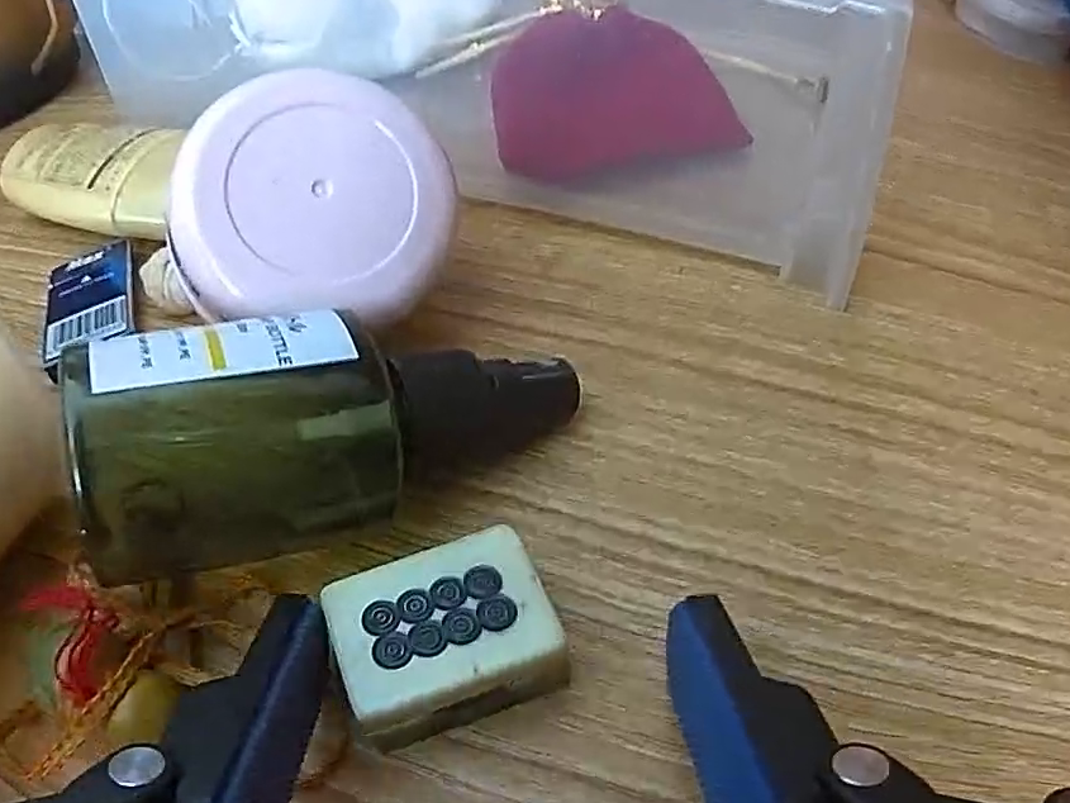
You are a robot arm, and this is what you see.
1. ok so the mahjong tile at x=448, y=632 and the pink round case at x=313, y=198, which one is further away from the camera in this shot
pink round case
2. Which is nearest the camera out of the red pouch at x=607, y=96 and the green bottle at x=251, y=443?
green bottle
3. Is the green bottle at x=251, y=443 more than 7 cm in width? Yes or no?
No.
